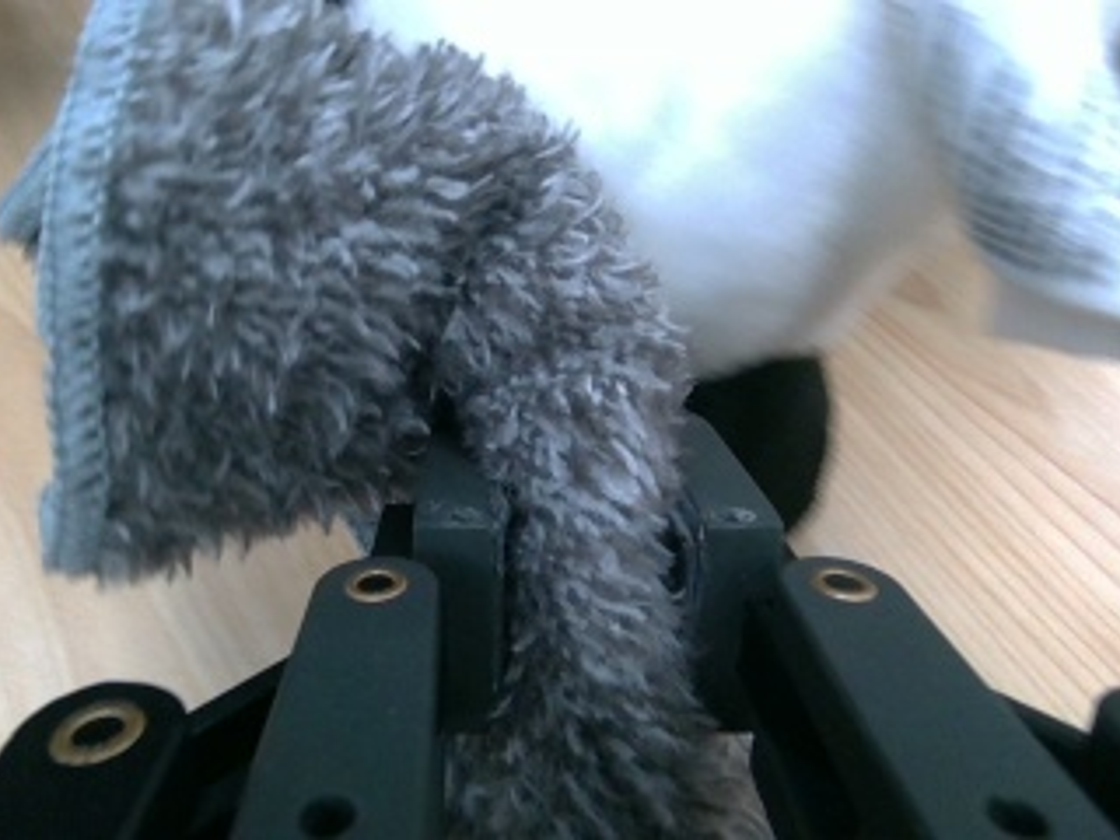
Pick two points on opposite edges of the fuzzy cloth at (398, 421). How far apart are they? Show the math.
True size ≈ 6.9 cm
Endpoints: (55, 477), (684, 376)
Apparent size = √((684 − 55)² + (477 − 376)²) = 637 px
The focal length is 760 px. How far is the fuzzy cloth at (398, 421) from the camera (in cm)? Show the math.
Distance = focal length × true size ÷ apparent size = 760 × 6.9 ÷ 637 = 8.2 cm
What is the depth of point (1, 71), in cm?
25.9
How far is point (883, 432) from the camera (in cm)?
19.1
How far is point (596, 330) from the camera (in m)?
0.083
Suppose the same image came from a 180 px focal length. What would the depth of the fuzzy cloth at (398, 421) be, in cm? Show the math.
Distance = focal length × true size ÷ apparent size = 180 × 6.9 ÷ 637 = 1.9 cm
